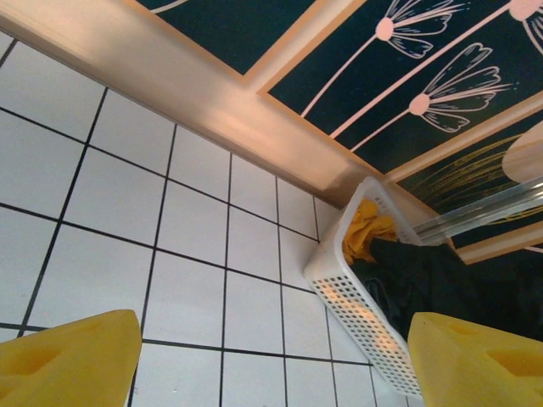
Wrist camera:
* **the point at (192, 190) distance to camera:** 458 mm.
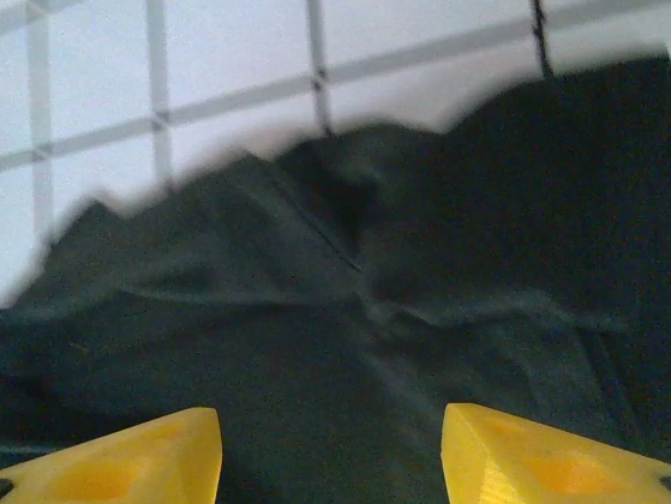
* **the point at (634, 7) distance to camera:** 188 mm.
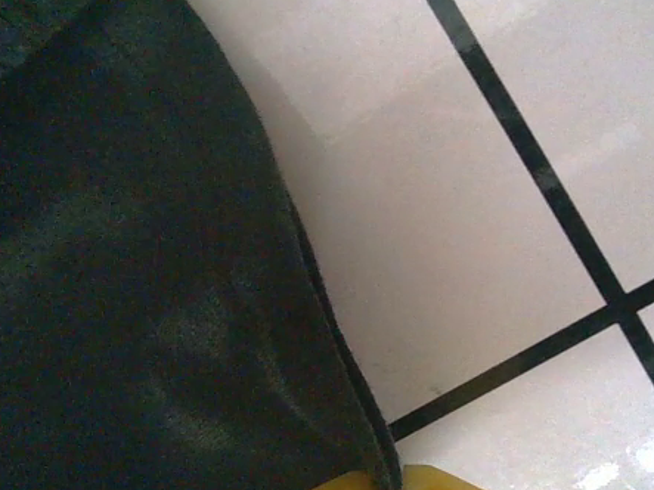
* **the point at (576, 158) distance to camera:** 102 mm.
